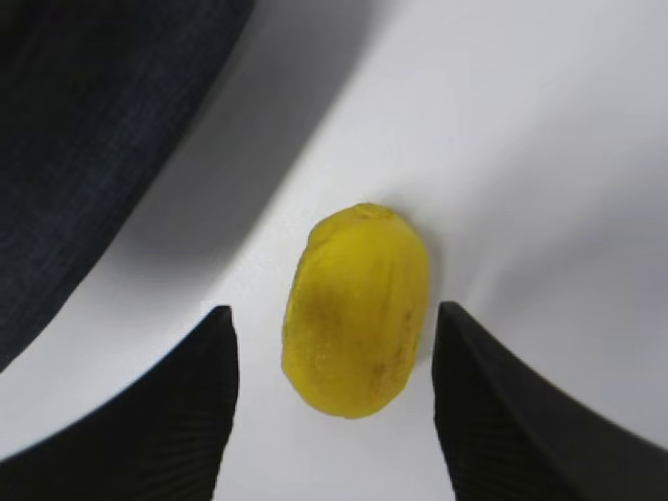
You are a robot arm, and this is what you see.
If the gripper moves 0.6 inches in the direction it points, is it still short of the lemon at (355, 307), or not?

yes

